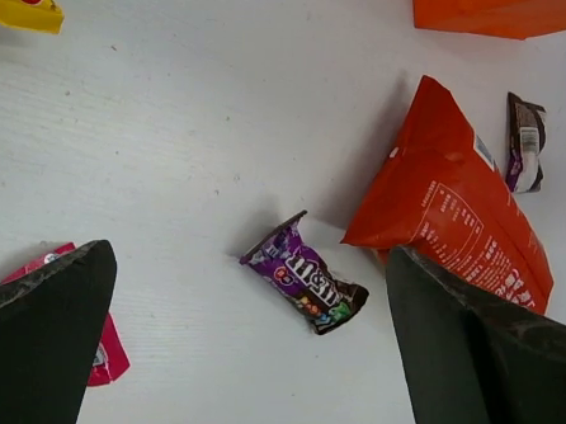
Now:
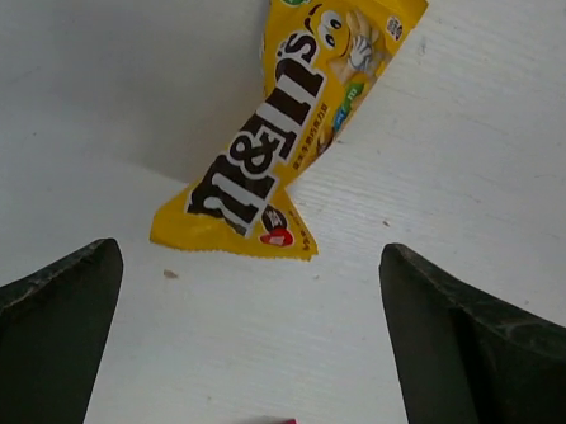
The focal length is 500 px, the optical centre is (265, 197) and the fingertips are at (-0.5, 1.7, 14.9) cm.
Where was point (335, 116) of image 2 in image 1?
out of view
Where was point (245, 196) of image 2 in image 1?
out of view
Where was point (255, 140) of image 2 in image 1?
out of view
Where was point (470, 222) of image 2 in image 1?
[172, 51]
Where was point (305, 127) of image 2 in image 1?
out of view
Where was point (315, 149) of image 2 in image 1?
out of view
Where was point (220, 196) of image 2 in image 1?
out of view
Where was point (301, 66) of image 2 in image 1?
out of view
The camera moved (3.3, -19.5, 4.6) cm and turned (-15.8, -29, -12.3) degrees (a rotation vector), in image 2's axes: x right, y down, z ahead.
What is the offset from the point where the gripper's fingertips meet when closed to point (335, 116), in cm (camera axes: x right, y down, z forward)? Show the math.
Same point in image 1: out of view, so can't triangulate
Depth by eye ~ 18.3 cm
Right of the camera = (x - centre x) * depth / focal length = (335 - 265) * 18.3 / 500 = 2.6 cm
Down from the camera = (y - centre y) * depth / focal length = (116 - 197) * 18.3 / 500 = -3.0 cm
Offset = (right, down, depth) - fingertips = (2.6, -3.0, 18.3) - (-0.5, 1.7, 14.9) = (3.1, -4.7, 3.4) cm
Between the fingers? no
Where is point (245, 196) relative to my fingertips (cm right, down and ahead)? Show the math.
Same point in image 1: out of view, so can't triangulate
Depth by eye ~ 17.1 cm
Right of the camera = (x - centre x) * depth / focal length = (245 - 265) * 17.1 / 500 = -0.7 cm
Down from the camera = (y - centre y) * depth / focal length = (196 - 197) * 17.1 / 500 = 0.0 cm
Offset = (right, down, depth) - fingertips = (-0.7, 0.0, 17.1) - (-0.5, 1.7, 14.9) = (-0.2, -1.7, 2.2) cm
Between the fingers? no
